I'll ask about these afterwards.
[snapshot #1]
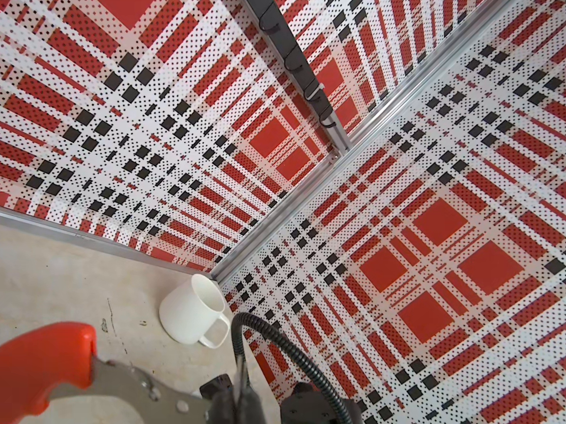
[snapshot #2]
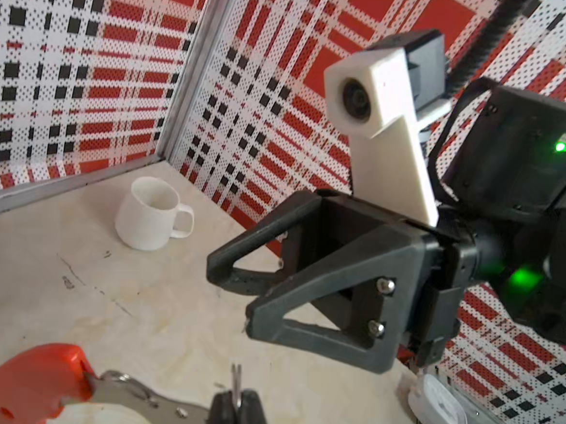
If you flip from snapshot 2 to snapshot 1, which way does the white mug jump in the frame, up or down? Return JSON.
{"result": "down"}
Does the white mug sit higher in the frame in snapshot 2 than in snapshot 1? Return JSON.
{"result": "yes"}
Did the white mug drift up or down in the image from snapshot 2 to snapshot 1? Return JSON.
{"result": "down"}
